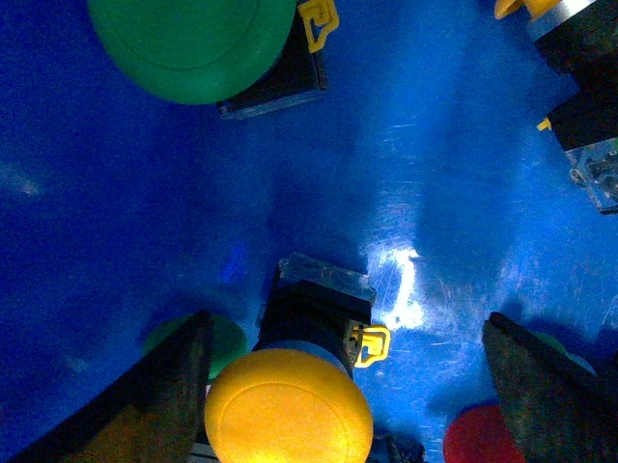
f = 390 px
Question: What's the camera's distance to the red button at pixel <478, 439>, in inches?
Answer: 5.6

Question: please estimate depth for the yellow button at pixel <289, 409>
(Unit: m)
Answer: 0.078

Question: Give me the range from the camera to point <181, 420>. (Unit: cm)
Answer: 8.1

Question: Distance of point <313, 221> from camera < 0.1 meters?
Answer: No.

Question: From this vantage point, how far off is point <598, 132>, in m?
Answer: 0.108

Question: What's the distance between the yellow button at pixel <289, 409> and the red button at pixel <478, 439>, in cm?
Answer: 10.3

